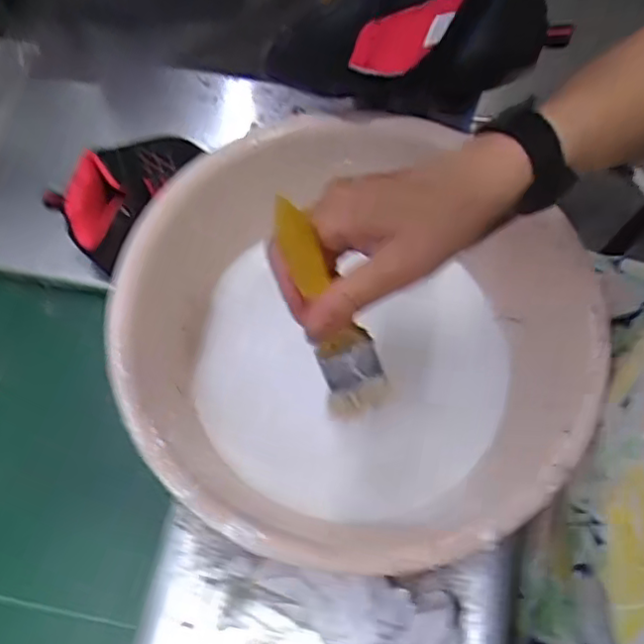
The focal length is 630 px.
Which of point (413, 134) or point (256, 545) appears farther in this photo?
point (413, 134)

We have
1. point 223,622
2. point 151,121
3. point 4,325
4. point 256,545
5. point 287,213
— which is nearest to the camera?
point 287,213

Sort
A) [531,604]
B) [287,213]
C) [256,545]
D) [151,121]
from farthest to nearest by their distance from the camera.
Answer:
[151,121], [531,604], [256,545], [287,213]

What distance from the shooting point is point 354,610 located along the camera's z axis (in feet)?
1.412

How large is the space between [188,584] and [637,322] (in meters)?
0.419

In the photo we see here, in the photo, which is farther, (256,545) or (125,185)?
(125,185)

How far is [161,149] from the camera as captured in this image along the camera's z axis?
55.3cm

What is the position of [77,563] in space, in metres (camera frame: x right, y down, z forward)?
(-0.190, 0.188, 0.492)

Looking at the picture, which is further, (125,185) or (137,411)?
(125,185)

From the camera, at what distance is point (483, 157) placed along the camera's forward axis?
0.340 m

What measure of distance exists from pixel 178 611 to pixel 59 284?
0.949 ft

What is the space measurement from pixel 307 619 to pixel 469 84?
405mm

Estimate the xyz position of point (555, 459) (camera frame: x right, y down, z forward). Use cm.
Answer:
(13.7, 8.1, 37.1)

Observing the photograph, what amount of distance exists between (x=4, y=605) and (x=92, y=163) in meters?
0.348

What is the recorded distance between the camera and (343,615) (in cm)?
42.9

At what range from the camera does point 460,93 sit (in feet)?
1.589

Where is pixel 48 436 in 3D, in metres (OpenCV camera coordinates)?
(-0.228, 0.095, 0.525)

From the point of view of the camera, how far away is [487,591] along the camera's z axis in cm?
44.9

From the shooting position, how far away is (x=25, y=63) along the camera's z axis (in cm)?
61.6

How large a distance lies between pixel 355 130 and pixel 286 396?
0.203m

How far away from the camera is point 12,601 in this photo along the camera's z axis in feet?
1.565

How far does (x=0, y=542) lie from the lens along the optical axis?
1.631 feet

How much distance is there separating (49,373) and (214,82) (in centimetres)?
31.5
